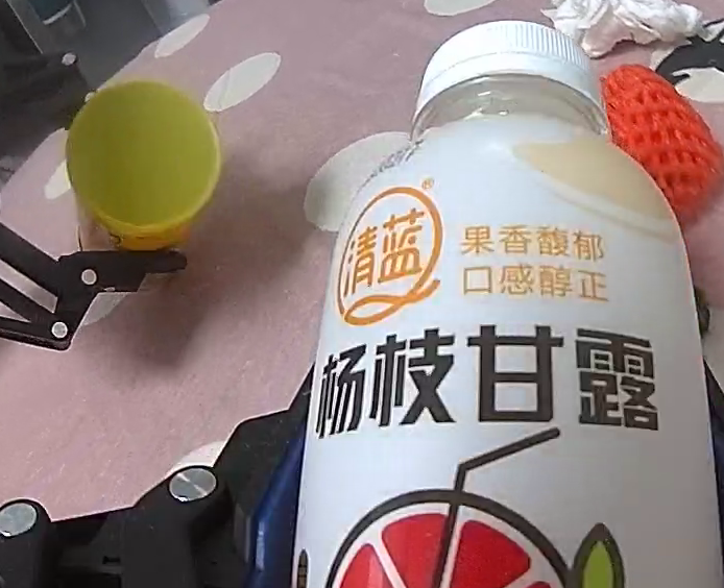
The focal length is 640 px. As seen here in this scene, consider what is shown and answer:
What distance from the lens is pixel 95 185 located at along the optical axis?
0.831 ft

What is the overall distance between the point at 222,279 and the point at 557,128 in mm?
259

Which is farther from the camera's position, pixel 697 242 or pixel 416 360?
pixel 697 242

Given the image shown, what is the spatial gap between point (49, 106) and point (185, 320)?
0.13m

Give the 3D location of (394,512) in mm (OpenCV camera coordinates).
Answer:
(3, 26, 73)

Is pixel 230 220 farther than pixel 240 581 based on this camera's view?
Yes

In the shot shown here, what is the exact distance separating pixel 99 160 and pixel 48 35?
848 mm

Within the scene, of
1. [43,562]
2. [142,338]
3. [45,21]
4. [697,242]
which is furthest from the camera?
[45,21]

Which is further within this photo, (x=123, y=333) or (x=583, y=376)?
(x=123, y=333)

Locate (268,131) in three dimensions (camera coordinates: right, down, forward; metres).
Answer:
(-0.062, -0.102, 0.403)

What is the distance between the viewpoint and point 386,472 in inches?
3.00

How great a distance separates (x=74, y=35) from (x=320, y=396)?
41.77 inches

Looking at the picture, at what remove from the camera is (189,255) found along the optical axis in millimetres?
360

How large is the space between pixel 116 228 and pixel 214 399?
86mm

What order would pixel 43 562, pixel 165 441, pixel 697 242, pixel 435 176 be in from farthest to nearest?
pixel 165 441
pixel 697 242
pixel 435 176
pixel 43 562

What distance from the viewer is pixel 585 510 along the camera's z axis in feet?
0.22

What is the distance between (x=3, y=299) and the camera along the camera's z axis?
0.820 ft

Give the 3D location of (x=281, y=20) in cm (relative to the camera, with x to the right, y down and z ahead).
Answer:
(-7.7, -22.9, 51.4)

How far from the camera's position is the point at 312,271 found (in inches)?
11.94

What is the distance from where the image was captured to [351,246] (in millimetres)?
102

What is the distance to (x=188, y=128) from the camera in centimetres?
26.9

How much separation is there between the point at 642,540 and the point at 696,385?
0.03 m

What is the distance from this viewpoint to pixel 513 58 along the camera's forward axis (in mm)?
113
